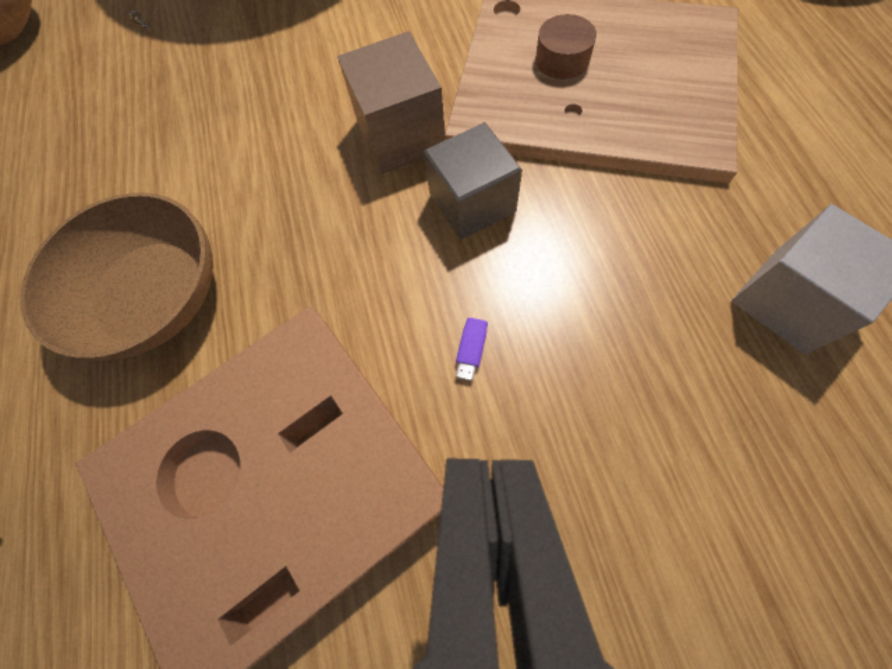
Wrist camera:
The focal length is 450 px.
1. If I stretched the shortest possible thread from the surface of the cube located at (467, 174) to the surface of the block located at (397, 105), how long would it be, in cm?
2.3 cm
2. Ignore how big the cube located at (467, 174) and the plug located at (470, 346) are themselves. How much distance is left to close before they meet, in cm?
4.5 cm
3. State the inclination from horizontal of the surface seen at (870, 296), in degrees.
0°
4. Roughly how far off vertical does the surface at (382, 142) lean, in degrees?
1°
